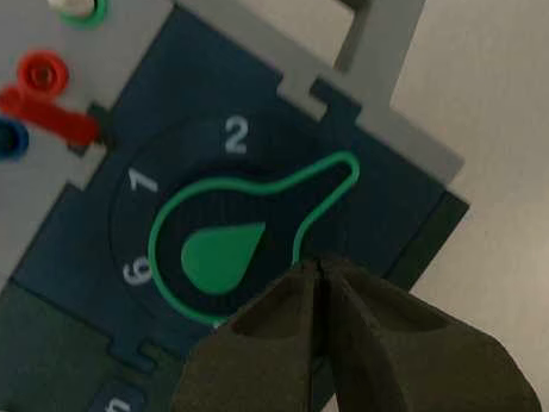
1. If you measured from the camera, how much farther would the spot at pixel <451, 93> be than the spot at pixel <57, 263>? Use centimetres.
7.9
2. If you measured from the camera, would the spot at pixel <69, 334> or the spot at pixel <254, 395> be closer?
spot at pixel <254, 395>
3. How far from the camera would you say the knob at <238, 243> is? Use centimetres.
14.2
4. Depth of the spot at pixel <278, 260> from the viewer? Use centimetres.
15.0
